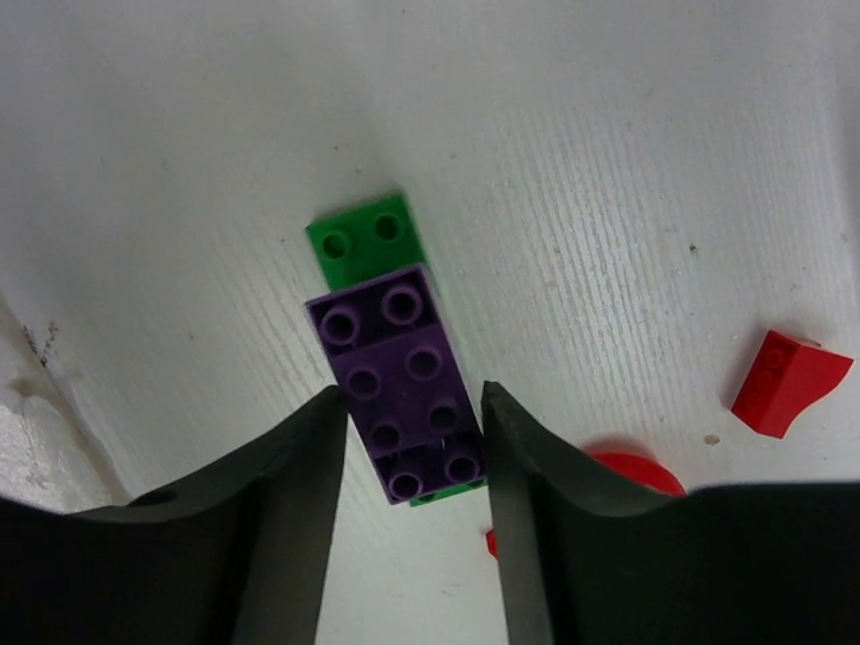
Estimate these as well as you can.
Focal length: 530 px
**Not the length, the width: how wide is the purple lego near (380, 332)? Use millimetres.**
29

**What's the end-to-end length of the small red lego near (793, 372)? Use millimetres.**
33

**How long is the purple lego near (380, 332) in actual size? Use millimetres.**
58

**closer to camera: the purple lego near (380, 332) or the green base brick near (368, 241)?**
purple lego

